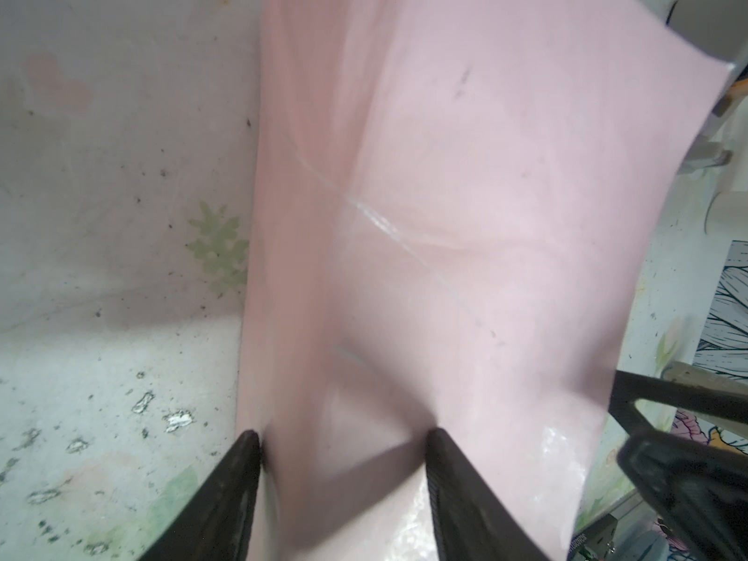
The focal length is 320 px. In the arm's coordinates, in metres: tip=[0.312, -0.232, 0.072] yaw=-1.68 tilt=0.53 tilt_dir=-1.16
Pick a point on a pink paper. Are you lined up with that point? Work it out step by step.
Pink paper: at (475, 135)
Spot straight below the gripper: (341, 452)
Offset right in the image ≈ 0.020 m
Offset up in the image ≈ 0.082 m
Image right, in the arm's axes = (cos(yaw), sin(yaw)) = (cos(-1.68), sin(-1.68)) = (-0.109, -0.994)
Image up, in the arm's axes = (-sin(yaw), cos(yaw)) = (0.994, -0.109)
Move = offset right × image right + offset up × image up = 0.020 × (-0.109, -0.994) + 0.082 × (0.994, -0.109) = (0.079, -0.029) m
Goal = tip + move = (0.312, -0.232) + (0.079, -0.029) = (0.391, -0.261) m
Distance to move = √(0.079² + (-0.029)²) = 0.084 m
Lined up (within 0.02 m)? 0.084 ≥ 0.02, so no
